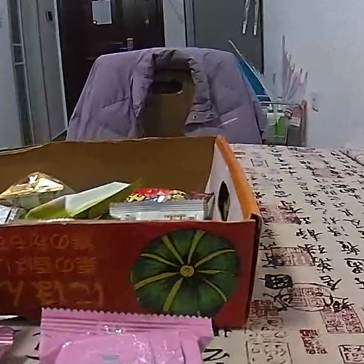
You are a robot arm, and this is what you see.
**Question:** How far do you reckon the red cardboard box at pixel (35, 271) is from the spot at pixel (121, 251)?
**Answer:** 5.2 cm

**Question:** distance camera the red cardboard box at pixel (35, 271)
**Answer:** 22.1 cm

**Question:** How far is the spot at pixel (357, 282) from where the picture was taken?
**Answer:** 29.1 cm

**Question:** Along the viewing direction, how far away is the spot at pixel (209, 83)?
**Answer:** 122.7 cm

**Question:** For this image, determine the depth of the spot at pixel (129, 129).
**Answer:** 123.3 cm

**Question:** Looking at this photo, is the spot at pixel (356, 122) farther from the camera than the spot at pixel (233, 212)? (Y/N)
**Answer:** Y

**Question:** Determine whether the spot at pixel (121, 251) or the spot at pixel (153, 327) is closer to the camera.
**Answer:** the spot at pixel (153, 327)

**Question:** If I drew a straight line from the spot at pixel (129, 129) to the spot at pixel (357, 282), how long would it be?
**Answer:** 101.0 cm

